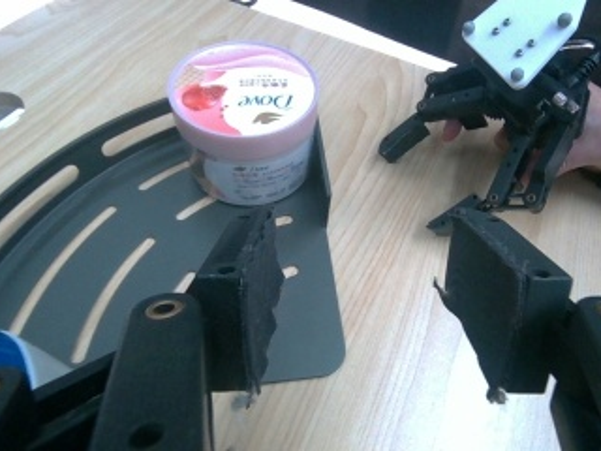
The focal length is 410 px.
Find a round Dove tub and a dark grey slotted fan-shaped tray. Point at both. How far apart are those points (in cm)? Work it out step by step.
Round Dove tub: pixel (241, 104), depth ≈ 25.2 cm
Dark grey slotted fan-shaped tray: pixel (70, 254), depth ≈ 26.5 cm
Difference across the image ≈ 14.8 cm
Depth difference = 26.5 − 25.2 = 1.3 cm
Distance = √(difference across the image² + depth difference²) = √(14.8² + 1.3²) = 14.9 cm
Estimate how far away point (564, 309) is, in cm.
7.5
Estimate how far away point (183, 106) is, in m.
0.25
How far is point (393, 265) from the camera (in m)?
0.28
